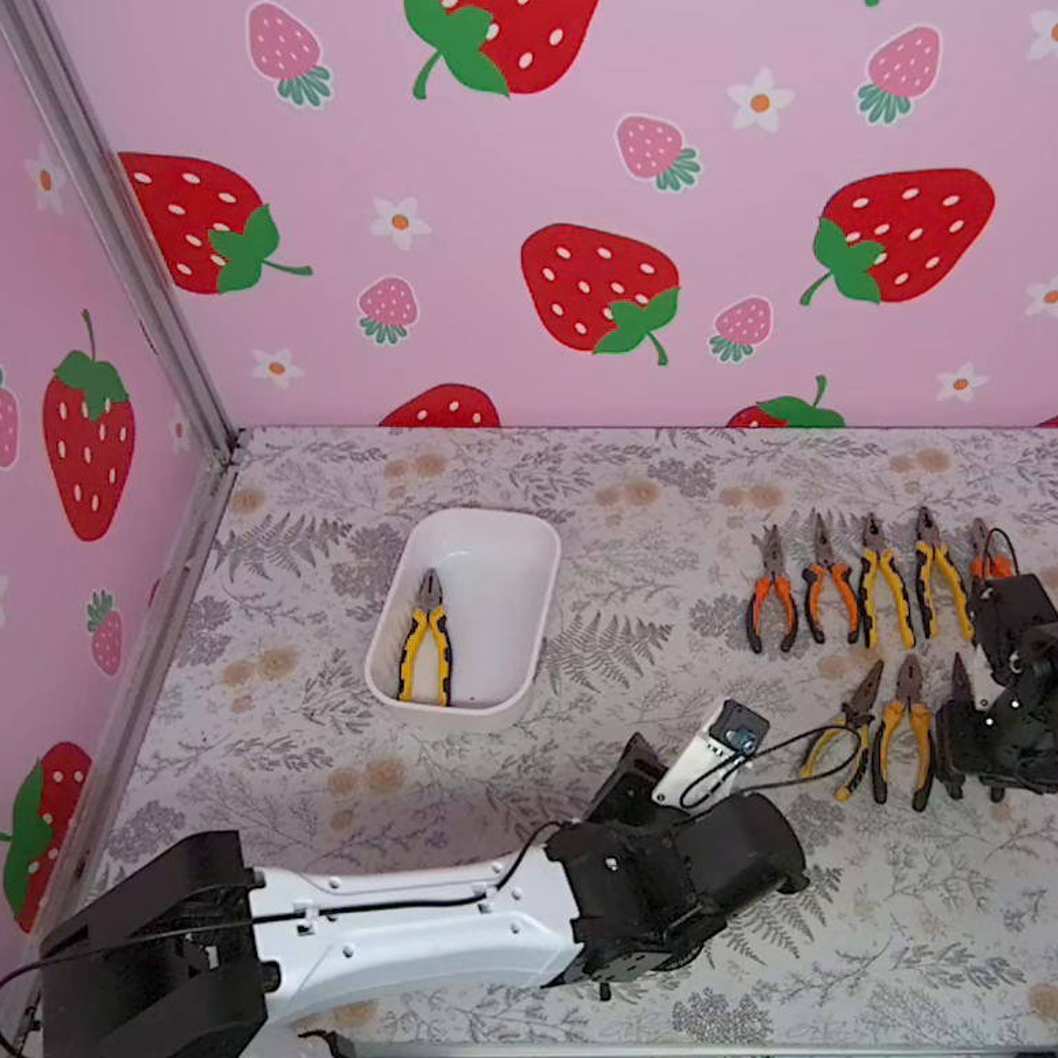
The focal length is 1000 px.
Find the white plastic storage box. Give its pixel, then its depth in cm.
(497, 570), 109.1 cm
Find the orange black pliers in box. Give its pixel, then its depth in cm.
(812, 578), 108.8 cm
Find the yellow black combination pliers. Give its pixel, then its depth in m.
(430, 615), 1.045 m
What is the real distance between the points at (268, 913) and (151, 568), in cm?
81.5
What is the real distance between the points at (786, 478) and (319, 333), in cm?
57.2
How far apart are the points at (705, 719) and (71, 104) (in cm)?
79.5
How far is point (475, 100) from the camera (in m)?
0.956
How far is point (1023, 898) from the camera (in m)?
0.878
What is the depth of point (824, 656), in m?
1.033
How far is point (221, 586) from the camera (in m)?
1.091
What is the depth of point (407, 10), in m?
0.892
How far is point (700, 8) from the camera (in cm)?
89.3
